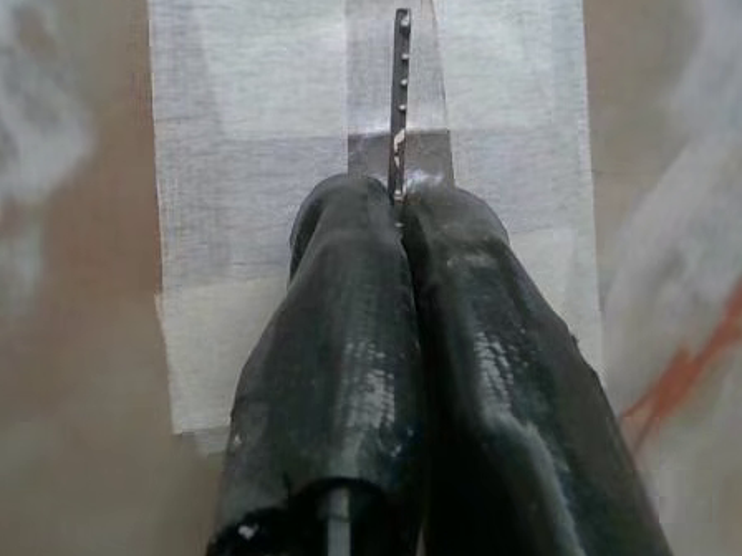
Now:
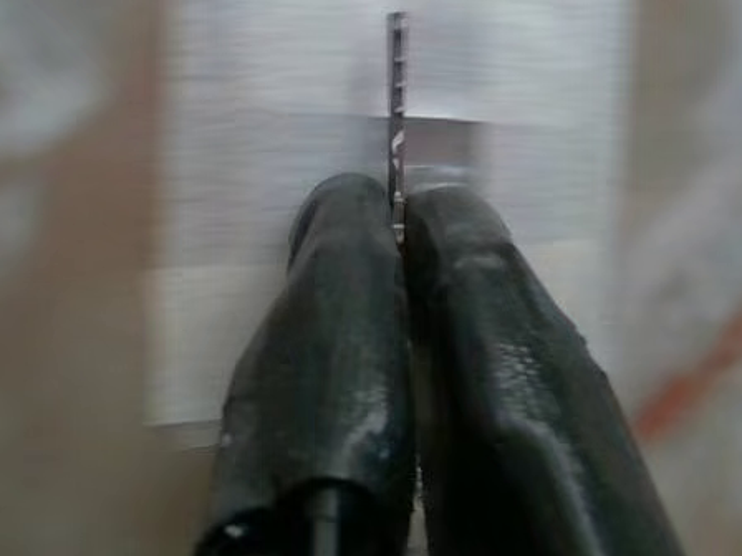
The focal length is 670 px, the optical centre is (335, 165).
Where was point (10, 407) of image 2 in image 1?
[42, 429]
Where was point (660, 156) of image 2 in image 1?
[634, 143]
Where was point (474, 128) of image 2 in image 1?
[445, 135]
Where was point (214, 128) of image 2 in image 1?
[197, 162]
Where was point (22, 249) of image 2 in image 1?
[37, 286]
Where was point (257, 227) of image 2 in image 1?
[247, 248]
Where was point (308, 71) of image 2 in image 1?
[278, 102]
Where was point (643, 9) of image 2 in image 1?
[597, 6]
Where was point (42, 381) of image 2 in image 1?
[67, 403]
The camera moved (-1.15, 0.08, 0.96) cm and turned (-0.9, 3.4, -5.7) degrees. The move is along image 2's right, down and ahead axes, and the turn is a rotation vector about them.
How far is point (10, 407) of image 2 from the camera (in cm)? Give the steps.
Match in image 1: (42, 429)
Lens distortion: small
With the camera's turn undone = (42, 429) rotated by (0.9, -3.4, 5.7) degrees = (-30, 391)
Shift in x = -30 - 10 = -40 px
Pixels from centre = -30 - 335 = -365 px
Depth = (focal length × move right - pixels from centre × move ahead) / shift = (670 × (-1.15) - (-365) × 0.96) / (-40) = (-770.5 - (-350.4)) / (-40) = -420.1 / (-40) = 10.5 cm
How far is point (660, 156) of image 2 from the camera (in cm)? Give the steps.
Match in image 1: (634, 143)
Lens distortion: small
With the camera's turn undone = (634, 143) rotated by (0.9, -3.4, 5.7) degrees = (589, 160)
Shift in x = 589 - 660 = -71 px
Pixels from centre = 589 - 335 = 254 px
Depth = (focal length × move right - pixels from centre × move ahead) / shift = (670 × (-1.15) - 254 × 0.96) / (-71) = (-770.5 - 243.84) / (-71) = -1014.34 / (-71) = 14.3 cm
